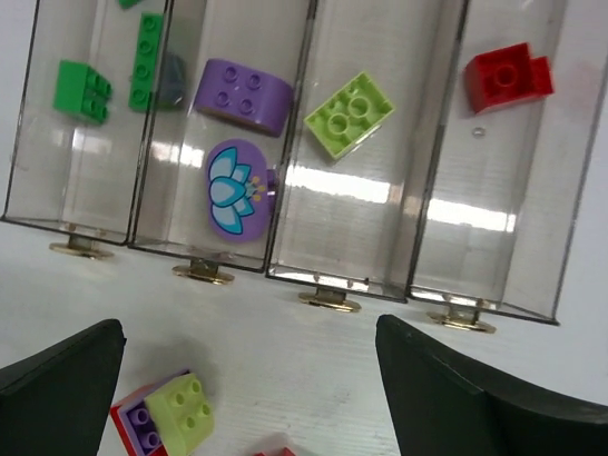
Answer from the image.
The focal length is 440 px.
(1) Between the green lego at (359, 108) and the purple lego at (237, 93), which would min() with key set to pixel x return, the purple lego at (237, 93) or the green lego at (359, 108)?
A. the purple lego
B. the green lego
Solution: A
(2) In a Ken Burns effect going from the purple lego at (237, 93) to the green lego at (359, 108), does the view drift right or left?
A. left
B. right
Solution: B
